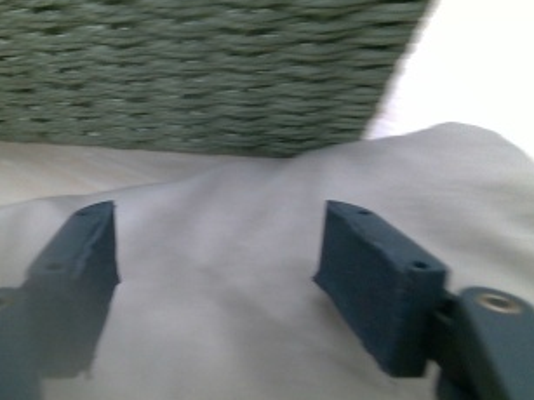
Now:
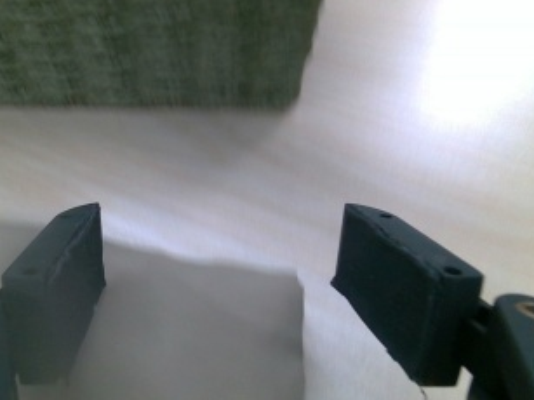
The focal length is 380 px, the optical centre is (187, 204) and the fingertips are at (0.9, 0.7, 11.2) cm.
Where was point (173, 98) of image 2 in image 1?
[220, 136]
